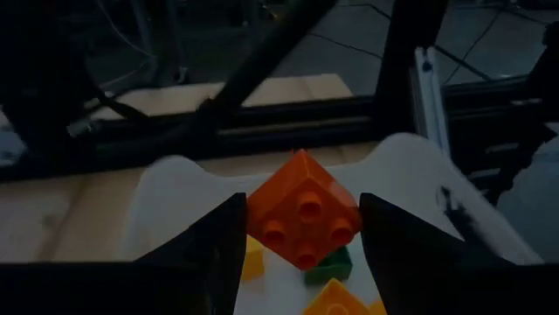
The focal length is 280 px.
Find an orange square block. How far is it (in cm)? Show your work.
Pixel: (303, 217)
Opposite edges: (266, 181), (336, 250)
Size in pixels = √((336 - 266)² + (250 - 181)²) = 98 px
Real size ≈ 3.5 cm
Distance from the camera = focal length · real size / size in pixels = 280 · 3.5 / 98 = 10.0 cm
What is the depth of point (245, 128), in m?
0.33
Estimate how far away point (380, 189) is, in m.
0.22
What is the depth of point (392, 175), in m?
0.21
